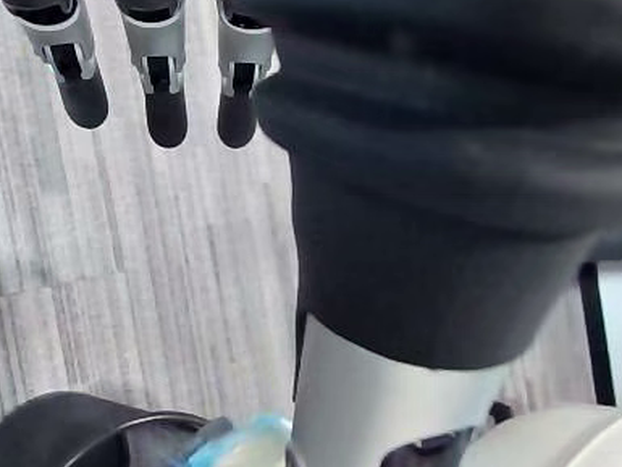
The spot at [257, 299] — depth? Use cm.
74.1 centimeters
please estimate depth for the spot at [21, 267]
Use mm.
520 millimeters
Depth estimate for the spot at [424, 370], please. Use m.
0.070 meters
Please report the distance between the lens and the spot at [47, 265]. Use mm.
538 millimeters
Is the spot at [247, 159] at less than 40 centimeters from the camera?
no
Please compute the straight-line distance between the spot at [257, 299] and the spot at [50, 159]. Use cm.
35.4 centimeters
